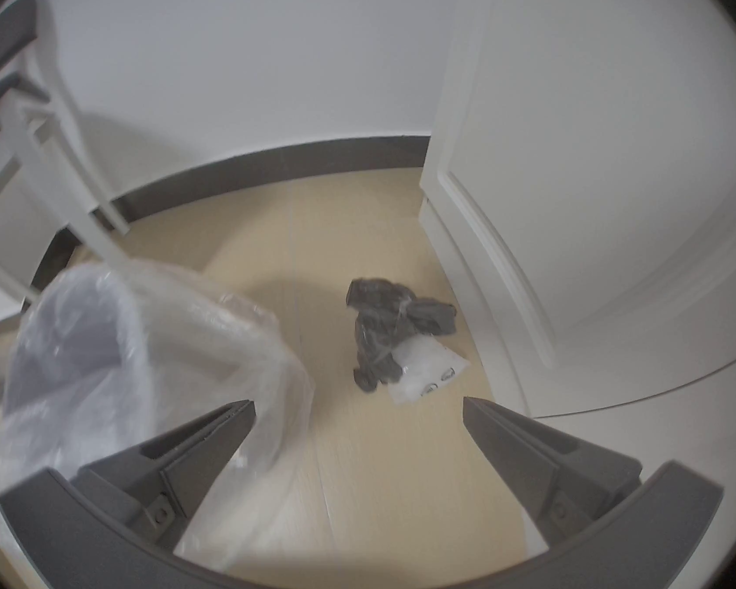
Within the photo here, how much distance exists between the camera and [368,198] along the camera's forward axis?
0.480 meters

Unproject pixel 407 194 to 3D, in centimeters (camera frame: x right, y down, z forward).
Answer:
(9.3, -23.1, 49.4)

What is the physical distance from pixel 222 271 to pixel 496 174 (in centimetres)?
44.6

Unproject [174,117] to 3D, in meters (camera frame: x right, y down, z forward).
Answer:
(-0.387, -0.358, 0.285)

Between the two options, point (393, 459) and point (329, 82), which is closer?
point (393, 459)

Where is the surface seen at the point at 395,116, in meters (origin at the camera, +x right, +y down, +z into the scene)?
(0.067, -0.402, 0.428)

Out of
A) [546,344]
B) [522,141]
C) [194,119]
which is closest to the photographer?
[522,141]

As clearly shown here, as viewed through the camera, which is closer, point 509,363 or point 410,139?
point 509,363

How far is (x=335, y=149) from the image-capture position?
463 mm

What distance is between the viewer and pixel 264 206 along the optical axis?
0.452 meters

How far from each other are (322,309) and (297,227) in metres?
0.189

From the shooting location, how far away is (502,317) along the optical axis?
0.248 meters

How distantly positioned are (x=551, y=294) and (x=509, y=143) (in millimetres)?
149

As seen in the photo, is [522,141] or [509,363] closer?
[522,141]

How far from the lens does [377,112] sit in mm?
413

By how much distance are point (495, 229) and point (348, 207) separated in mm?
312

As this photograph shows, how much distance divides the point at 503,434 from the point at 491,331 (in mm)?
248

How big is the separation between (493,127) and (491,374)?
1.025 ft

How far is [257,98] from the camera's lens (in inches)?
12.71

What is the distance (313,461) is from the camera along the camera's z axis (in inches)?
9.65

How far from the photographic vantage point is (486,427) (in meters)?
0.075

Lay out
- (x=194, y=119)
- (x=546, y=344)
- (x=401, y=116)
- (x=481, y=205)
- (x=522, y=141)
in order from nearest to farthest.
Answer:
1. (x=522, y=141)
2. (x=546, y=344)
3. (x=481, y=205)
4. (x=194, y=119)
5. (x=401, y=116)

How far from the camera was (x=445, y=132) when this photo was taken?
262 mm
